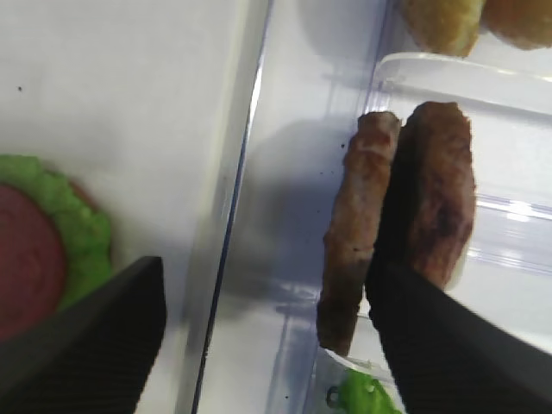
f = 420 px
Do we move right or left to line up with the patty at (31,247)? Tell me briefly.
I'd say left.
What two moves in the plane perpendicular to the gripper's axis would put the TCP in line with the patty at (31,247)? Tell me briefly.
Move 116 mm to the left and 29 mm down.
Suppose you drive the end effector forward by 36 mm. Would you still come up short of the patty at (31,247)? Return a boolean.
true
